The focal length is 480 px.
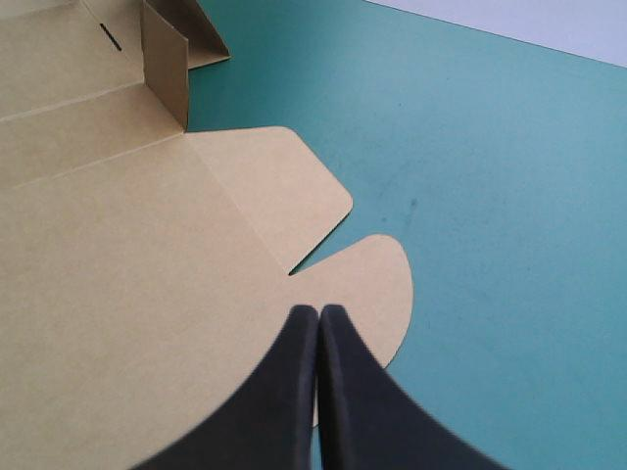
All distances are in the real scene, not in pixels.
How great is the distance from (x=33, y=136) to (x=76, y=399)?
0.25 m

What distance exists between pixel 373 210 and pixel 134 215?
0.675ft

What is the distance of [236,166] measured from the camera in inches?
17.72

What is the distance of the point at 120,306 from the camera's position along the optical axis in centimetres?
35.0

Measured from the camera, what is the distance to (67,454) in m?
0.29

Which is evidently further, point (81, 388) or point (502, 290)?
point (502, 290)

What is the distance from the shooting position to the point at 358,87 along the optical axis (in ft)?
1.81

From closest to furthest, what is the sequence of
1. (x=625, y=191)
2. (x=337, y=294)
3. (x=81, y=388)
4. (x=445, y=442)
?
1. (x=445, y=442)
2. (x=81, y=388)
3. (x=337, y=294)
4. (x=625, y=191)

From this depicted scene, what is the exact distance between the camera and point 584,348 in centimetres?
37.4

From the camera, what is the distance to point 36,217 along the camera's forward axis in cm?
38.9

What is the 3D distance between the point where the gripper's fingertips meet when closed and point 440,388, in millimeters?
253

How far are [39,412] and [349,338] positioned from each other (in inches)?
11.16

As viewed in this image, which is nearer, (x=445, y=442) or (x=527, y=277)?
(x=445, y=442)

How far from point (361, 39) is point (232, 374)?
453mm

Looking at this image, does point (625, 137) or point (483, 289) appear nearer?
point (483, 289)

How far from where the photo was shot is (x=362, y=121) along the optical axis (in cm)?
51.4

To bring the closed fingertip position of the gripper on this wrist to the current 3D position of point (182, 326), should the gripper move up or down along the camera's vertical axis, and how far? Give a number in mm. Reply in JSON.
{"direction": "down", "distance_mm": 49}

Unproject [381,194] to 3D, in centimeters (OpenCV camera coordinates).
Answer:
(6.5, -1.7, 45.1)

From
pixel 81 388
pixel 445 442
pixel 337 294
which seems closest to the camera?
pixel 445 442

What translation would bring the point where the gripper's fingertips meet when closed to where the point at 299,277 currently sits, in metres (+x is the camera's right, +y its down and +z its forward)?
(-0.012, 0.020, 0.261)

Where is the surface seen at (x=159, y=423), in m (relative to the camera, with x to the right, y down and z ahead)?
(-0.096, 0.132, 0.305)

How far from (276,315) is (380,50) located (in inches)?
15.32

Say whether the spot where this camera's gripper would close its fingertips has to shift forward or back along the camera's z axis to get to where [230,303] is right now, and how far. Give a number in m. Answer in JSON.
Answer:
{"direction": "forward", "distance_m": 0.240}

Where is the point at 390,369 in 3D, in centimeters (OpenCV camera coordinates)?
(5.5, 11.2, 34.5)

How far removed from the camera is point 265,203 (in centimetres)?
42.7

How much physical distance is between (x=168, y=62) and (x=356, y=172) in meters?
0.20

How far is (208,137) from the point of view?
1.544 feet
